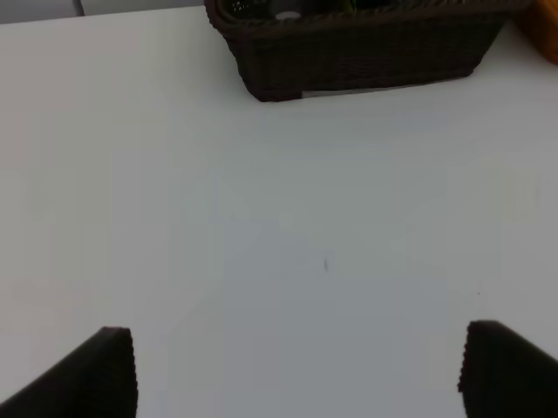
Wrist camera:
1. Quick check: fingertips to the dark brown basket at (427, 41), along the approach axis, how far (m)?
About 0.396 meters, forward only.
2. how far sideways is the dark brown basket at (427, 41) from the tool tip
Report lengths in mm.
About 128 millimeters to the right.
